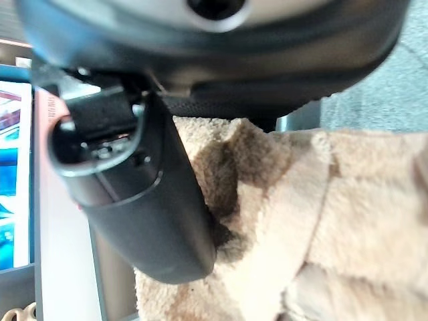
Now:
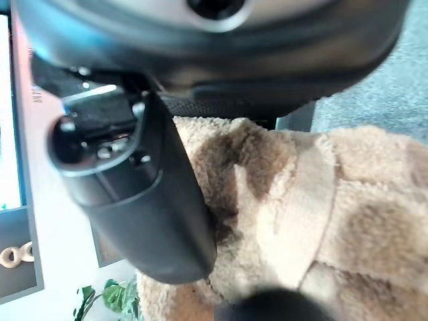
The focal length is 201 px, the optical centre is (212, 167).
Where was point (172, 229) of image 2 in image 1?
moved
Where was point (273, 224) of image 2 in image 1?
moved
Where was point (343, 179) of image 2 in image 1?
moved
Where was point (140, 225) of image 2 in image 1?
moved
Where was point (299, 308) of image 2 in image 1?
out of view
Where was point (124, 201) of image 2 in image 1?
on the gripper
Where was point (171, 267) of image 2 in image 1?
on the gripper
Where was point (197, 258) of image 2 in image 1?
on the gripper
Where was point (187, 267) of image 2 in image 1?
on the gripper
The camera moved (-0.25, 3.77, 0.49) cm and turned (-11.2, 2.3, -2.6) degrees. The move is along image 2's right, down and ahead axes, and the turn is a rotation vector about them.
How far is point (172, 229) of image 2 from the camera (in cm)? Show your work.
Match in image 1: it moved, so can't triangulate
Depth ≈ 6.9 cm
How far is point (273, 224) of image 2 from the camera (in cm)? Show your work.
Match in image 1: it moved, so can't triangulate
Depth ≈ 7.8 cm
